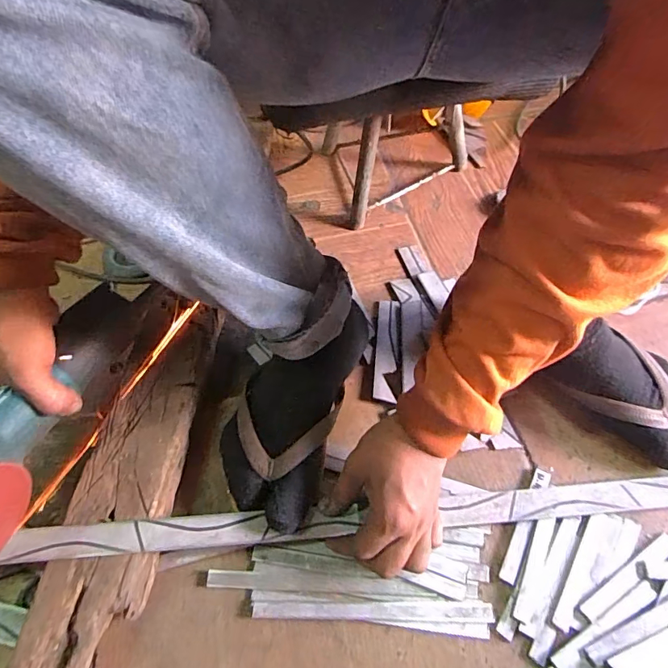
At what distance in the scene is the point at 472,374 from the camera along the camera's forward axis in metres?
0.302

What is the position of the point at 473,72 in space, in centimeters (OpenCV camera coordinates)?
(11.8, -22.2, 38.2)

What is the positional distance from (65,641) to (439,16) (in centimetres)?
51.4

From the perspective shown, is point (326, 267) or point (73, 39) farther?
point (326, 267)

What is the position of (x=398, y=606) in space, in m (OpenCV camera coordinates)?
(0.051, 0.214, 0.354)

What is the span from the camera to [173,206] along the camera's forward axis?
0.238 meters

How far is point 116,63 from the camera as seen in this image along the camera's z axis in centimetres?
17.0

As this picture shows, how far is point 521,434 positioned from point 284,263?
0.280 metres

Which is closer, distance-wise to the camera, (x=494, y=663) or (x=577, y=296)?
(x=577, y=296)

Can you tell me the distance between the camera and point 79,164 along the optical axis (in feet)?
0.637

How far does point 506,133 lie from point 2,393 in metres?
0.728

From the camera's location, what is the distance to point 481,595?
352 mm

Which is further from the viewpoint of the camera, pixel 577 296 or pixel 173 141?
pixel 577 296

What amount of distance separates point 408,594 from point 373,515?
8.2cm

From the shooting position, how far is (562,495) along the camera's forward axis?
384 mm

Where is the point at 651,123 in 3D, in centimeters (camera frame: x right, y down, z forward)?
(13.9, -9.2, 19.7)

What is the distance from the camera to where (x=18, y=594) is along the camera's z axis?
376mm

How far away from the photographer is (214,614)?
362 millimetres

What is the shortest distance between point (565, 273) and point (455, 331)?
83 mm

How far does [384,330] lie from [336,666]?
1.014 feet

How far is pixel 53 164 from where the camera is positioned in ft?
0.611

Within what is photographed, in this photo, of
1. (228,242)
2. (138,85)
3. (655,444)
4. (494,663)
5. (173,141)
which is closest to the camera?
(138,85)

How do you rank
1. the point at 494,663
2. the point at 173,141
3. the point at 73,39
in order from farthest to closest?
the point at 494,663 > the point at 173,141 > the point at 73,39
